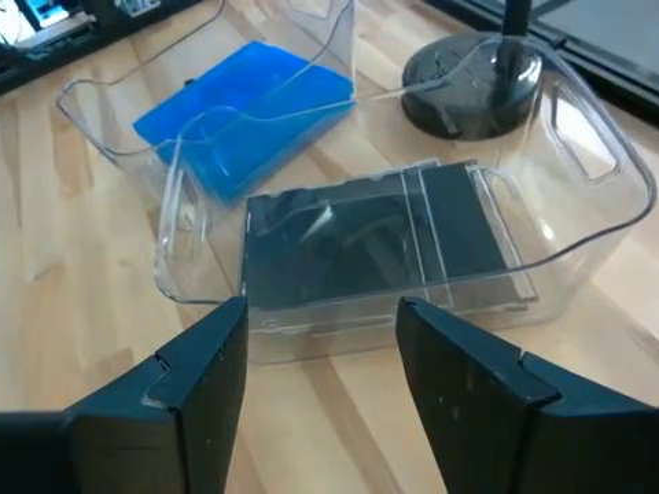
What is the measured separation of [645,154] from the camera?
0.359m

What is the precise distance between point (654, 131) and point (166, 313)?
0.409 meters

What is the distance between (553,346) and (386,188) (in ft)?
0.555

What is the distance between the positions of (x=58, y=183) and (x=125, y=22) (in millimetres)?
328

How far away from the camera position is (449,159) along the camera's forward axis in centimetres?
39.0

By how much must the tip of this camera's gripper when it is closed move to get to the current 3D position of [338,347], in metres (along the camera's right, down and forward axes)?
(0.005, 0.050, 0.194)

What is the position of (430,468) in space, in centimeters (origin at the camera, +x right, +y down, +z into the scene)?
(5.6, 12.4, 25.4)

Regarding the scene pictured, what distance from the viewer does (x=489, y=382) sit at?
2.83 inches

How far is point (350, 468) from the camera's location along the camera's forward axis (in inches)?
10.20

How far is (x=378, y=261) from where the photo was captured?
1.103 ft

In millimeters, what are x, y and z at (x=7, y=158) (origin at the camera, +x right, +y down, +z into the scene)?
(-398, -110, 514)

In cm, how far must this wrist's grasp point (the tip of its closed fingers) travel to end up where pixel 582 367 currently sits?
22.8

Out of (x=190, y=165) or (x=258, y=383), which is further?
(x=190, y=165)

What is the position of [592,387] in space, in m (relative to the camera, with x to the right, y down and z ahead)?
(0.038, 0.021, 0.068)

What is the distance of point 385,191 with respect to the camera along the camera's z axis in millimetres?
375

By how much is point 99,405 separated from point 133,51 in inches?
27.11

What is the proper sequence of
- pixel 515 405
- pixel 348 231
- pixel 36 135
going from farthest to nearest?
pixel 36 135 → pixel 348 231 → pixel 515 405

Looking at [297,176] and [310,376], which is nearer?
[310,376]

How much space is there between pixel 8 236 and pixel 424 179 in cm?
41.1

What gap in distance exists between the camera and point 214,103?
0.464 m

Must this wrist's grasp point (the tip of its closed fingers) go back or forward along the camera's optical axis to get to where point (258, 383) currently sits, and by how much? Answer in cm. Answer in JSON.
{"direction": "forward", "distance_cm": 18.7}

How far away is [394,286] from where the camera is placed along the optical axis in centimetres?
32.0

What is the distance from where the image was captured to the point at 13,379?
32.3 centimetres

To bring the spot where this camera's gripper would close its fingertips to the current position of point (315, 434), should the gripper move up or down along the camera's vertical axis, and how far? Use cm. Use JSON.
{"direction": "down", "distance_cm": 9.6}

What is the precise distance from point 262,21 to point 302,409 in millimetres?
522

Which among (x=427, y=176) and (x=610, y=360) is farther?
(x=427, y=176)

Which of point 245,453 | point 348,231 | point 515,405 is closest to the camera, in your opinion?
point 515,405
